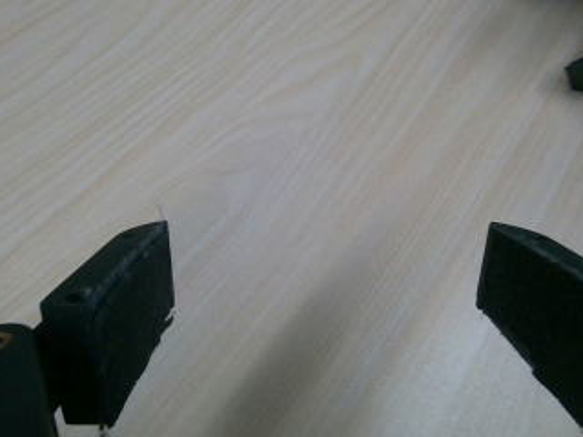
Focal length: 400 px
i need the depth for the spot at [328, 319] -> 16.7 centimetres
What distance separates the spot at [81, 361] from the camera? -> 6.4 centimetres
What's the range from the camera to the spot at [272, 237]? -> 18.2 centimetres
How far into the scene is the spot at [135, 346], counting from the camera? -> 7.7 centimetres
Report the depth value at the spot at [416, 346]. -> 16.4 centimetres
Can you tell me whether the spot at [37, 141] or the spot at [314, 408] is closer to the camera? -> the spot at [314, 408]
